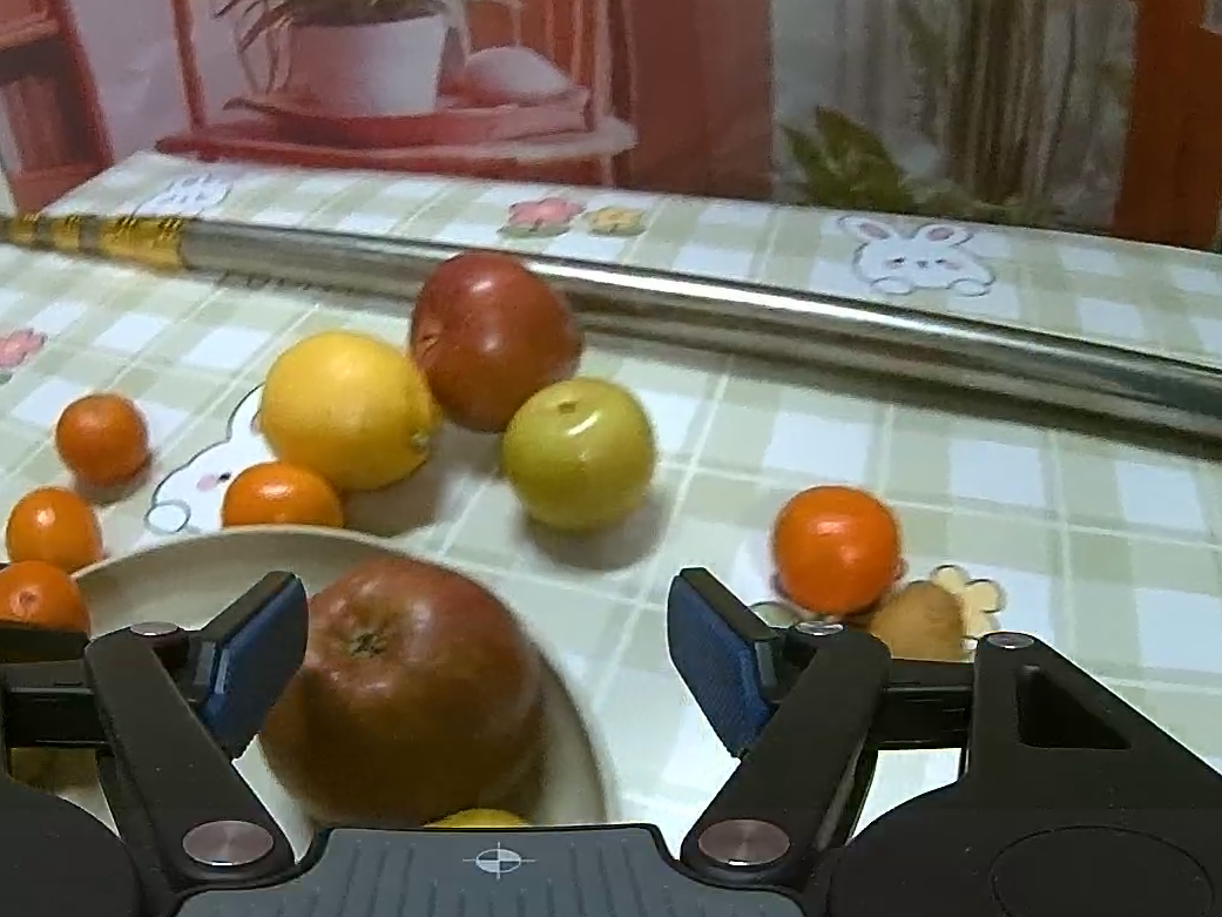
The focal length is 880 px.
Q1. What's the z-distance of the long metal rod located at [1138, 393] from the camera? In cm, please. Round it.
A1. about 26 cm

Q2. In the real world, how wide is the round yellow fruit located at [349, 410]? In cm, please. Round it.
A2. about 6 cm

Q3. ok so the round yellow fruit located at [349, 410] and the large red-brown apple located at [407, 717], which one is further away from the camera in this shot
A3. the round yellow fruit

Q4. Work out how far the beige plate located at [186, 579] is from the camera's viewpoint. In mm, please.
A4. about 253 mm

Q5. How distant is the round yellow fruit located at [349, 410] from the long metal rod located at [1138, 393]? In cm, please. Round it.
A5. about 28 cm

